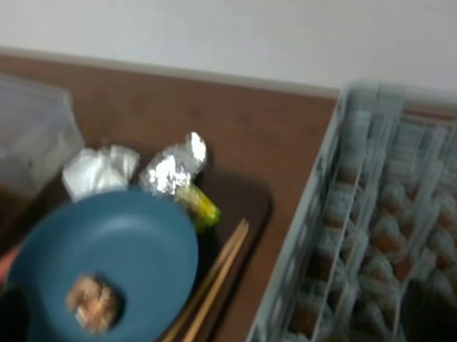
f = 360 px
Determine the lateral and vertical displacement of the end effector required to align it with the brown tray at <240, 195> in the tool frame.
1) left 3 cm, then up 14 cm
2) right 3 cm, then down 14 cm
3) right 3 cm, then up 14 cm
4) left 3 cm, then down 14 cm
2
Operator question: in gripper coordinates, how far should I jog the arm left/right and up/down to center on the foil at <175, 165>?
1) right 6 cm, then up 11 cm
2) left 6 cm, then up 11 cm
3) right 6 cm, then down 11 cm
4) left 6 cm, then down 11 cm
4
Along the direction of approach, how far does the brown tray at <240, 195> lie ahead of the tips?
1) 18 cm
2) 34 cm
2
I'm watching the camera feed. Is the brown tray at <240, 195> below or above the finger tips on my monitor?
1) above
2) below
1
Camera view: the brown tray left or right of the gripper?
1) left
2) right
2
